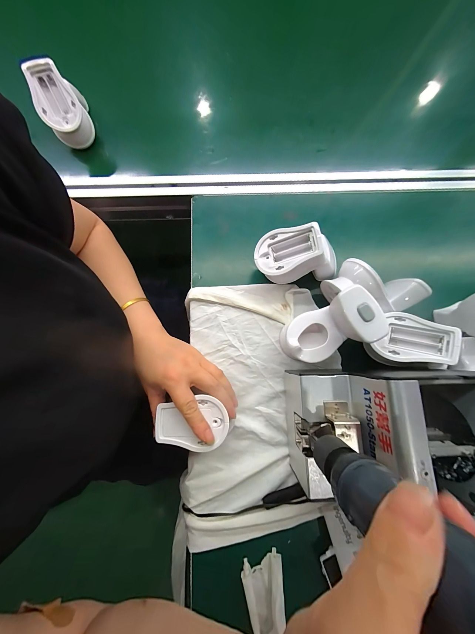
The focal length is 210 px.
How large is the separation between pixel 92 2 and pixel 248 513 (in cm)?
133.1

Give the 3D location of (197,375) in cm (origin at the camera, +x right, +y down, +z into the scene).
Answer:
(-4.9, 7.2, 26.4)

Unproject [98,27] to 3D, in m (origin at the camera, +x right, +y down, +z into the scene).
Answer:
(-0.433, -0.900, 0.668)

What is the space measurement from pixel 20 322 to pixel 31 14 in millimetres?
1181

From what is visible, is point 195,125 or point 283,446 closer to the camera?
point 283,446

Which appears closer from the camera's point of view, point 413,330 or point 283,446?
point 413,330

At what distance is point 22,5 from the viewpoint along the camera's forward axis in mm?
663

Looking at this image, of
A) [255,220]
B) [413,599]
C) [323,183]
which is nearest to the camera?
[413,599]

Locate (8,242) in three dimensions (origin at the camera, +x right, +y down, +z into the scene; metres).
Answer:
(-0.176, -0.057, 0.165)

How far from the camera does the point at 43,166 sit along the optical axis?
0.694 feet

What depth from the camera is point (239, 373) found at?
0.32m

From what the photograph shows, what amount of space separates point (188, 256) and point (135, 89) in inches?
23.85

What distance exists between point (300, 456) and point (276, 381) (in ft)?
0.33

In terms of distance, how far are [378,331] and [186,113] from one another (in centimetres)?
101.2

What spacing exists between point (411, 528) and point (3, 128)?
0.37 m

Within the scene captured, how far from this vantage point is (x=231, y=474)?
286mm

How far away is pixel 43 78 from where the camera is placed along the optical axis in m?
0.32

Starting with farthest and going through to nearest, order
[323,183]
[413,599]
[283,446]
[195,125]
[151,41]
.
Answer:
1. [195,125]
2. [151,41]
3. [323,183]
4. [283,446]
5. [413,599]

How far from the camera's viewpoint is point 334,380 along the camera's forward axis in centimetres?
24.3

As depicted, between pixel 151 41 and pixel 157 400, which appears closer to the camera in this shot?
pixel 157 400

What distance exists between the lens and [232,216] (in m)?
0.46

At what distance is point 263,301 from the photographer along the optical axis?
1.111 feet

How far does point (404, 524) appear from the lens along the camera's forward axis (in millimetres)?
87
